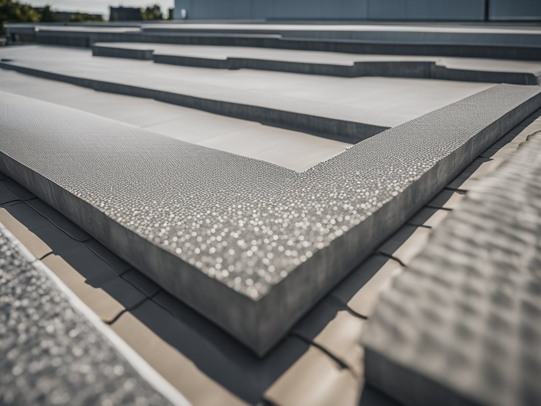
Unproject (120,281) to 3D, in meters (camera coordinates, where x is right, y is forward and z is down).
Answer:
(-0.66, 1.87, 0.35)

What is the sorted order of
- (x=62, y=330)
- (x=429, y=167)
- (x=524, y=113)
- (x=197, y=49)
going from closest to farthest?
(x=62, y=330)
(x=429, y=167)
(x=524, y=113)
(x=197, y=49)

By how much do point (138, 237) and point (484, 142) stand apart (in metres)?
2.57

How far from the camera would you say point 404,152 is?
243 centimetres

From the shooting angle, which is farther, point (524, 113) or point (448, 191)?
point (524, 113)

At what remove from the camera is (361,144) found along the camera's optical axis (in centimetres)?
261

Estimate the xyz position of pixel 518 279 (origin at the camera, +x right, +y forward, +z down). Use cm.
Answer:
(75, 127, 23)

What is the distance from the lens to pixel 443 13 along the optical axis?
17.5 metres

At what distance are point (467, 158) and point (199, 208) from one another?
6.37ft

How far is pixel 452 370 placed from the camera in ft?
3.35

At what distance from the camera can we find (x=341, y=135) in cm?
396

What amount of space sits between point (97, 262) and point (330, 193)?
1153mm

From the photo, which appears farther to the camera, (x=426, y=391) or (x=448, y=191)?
(x=448, y=191)

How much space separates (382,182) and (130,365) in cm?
140

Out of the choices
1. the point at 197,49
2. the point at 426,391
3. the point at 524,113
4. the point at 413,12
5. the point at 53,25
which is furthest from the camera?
the point at 53,25

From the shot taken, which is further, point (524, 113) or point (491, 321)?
point (524, 113)

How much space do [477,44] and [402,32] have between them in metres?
2.44

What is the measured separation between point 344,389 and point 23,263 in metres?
1.27

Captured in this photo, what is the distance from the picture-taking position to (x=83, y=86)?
7.36 meters

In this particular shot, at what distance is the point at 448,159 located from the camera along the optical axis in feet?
8.11

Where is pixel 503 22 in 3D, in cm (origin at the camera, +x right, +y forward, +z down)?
(848, 1521, -656)

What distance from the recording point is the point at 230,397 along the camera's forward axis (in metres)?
1.27

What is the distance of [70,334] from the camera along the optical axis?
1.26m
